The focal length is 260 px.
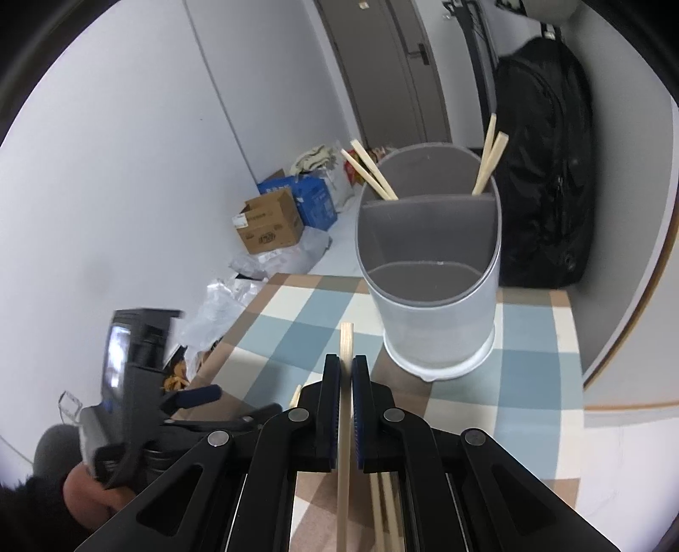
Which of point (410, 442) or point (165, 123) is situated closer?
point (410, 442)

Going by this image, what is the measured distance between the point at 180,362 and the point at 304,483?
0.906 m

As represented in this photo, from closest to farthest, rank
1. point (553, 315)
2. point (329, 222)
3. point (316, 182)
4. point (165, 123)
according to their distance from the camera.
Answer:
point (553, 315) → point (165, 123) → point (316, 182) → point (329, 222)

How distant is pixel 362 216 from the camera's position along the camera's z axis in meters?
0.201

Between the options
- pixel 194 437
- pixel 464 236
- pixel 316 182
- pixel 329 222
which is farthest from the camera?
pixel 329 222

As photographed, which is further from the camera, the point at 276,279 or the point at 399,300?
the point at 276,279

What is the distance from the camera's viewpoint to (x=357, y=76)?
1731 mm

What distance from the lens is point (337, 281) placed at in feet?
1.225

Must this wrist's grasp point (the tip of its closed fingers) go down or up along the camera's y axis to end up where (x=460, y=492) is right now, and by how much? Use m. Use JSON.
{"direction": "down", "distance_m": 0.020}

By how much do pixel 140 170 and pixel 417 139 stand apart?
2.155m

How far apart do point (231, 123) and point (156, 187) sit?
1.766 feet

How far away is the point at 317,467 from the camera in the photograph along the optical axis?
0.067 metres

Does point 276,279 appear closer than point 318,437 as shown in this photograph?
No

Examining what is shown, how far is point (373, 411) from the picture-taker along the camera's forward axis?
0.083 m

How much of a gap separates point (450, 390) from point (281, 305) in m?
0.254

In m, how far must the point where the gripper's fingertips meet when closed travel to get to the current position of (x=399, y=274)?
0.081

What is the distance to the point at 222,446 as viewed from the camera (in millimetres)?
60

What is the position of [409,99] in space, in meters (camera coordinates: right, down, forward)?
(0.538, -1.681, 1.744)

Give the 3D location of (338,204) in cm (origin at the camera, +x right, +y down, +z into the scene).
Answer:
(-4.8, -54.1, 151.5)

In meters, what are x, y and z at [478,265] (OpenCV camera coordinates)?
(0.105, -0.023, 0.189)

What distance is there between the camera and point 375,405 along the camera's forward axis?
8.8 cm

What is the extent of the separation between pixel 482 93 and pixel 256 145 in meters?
1.138

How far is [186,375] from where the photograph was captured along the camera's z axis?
73.7 centimetres

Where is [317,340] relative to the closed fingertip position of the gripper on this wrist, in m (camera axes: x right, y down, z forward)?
(-0.035, 0.017, 0.173)

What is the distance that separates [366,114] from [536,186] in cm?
230.0

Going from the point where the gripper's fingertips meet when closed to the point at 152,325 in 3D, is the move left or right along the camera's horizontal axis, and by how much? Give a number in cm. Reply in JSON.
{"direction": "left", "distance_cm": 11.3}

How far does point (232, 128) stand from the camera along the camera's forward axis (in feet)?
3.403
